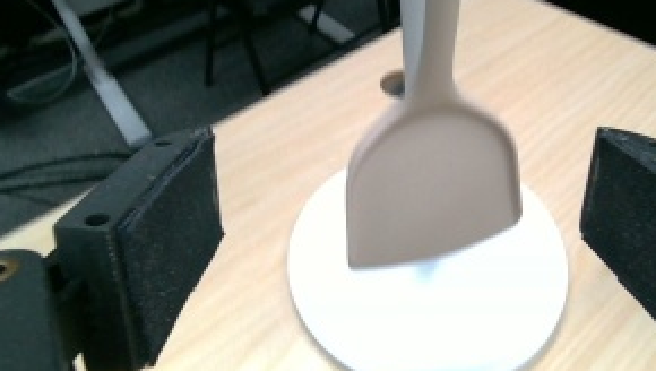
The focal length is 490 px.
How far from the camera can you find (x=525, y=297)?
33.8 centimetres

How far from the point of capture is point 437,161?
0.230 metres

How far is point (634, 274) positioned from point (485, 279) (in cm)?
27.5

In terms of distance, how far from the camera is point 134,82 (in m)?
1.701

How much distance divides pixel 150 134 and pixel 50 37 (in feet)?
2.540

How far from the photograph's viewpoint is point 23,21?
70.18 inches

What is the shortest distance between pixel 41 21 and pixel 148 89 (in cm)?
51.7

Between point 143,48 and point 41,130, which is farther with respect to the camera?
point 143,48

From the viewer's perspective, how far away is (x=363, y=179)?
22.8 cm

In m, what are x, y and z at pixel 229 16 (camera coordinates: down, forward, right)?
(-0.641, 1.865, -0.370)

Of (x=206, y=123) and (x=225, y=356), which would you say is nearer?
(x=225, y=356)

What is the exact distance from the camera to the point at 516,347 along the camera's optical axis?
0.317m

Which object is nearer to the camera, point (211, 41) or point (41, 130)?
point (211, 41)

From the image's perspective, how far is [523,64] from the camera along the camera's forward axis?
0.528 m

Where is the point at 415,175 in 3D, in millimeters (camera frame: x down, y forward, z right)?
(-5, 232, 42)

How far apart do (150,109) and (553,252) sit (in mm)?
1463

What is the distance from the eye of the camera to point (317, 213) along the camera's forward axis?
0.410 metres

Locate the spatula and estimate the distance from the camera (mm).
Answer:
[435, 184], 238 mm
